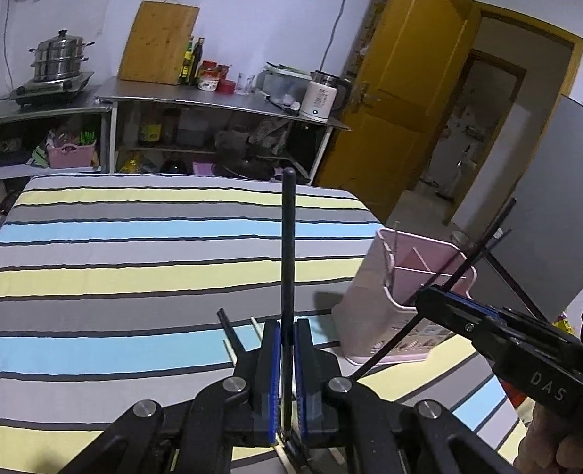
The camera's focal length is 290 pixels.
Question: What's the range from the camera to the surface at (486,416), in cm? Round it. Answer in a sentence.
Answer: The z-distance from the camera to the surface at (486,416) is 29 cm.

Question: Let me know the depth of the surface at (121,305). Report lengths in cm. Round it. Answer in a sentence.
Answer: Seen from the camera, the surface at (121,305) lies at a depth of 29 cm.

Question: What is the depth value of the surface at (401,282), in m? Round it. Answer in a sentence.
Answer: In camera coordinates, the surface at (401,282) has a depth of 0.31 m.

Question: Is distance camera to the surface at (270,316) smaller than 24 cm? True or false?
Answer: False.

